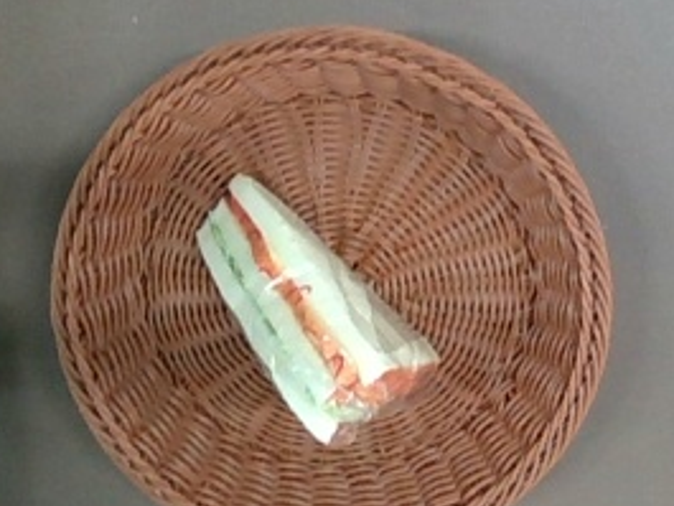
[request] Is the gap between the camera and the spot at pixel [438, 494] smaller than 71 cm? Reply YES or NO.
[reply] YES.
[request] Is the sandwich at [316, 311] nearer the camera than the spot at pixel [136, 418] is? Reply YES or NO.
[reply] YES.
[request] Measured from the camera, is the spot at pixel [217, 380] farther than the spot at pixel [420, 82]? Reply YES or NO.
[reply] YES.
[request] What is the true 3D distance from the sandwich at [316, 311] to the spot at pixel [303, 486], in centimeters? Reply in plain English.
[reply] Roughly 15.6 cm in a straight line.
[request] Tell me the distance between the camera and the spot at pixel [237, 123]. I need it in centimeters. Reply in plain English.
[reply] Depth: 54.2 cm.
[request] How far does the camera sit from the spot at pixel [303, 486], in centimeters? Reply in plain English.
[reply] It's about 58.5 cm away.
[request] Camera-to-spot at pixel [156, 418] range, in centimeters? Reply in plain English.
[reply] Approximately 57.2 cm.
[request] Based on this photo, what's the distance between the spot at pixel [217, 380] and the spot at pixel [156, 418], in centimeters? Reply in plain English.
[reply] I get 3.9 cm.
